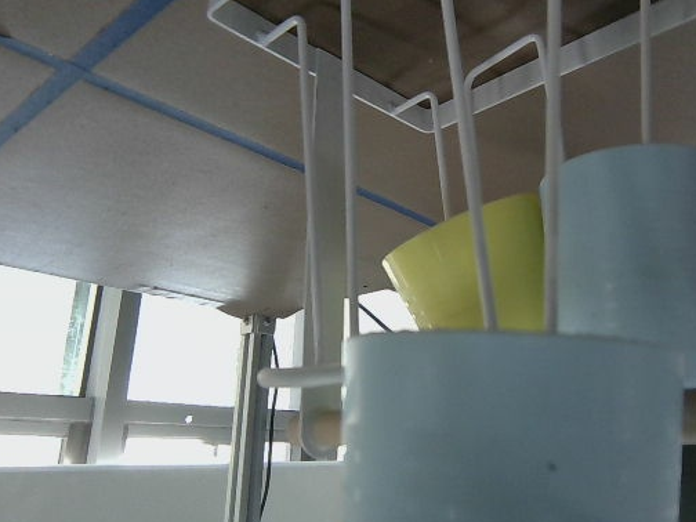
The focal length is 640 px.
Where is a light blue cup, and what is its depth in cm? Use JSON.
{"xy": [514, 457], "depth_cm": 9.1}
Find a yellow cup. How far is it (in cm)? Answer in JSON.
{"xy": [431, 268], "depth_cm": 25.5}
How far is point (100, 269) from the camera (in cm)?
63.8
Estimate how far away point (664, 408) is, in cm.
10.4
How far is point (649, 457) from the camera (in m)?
0.099
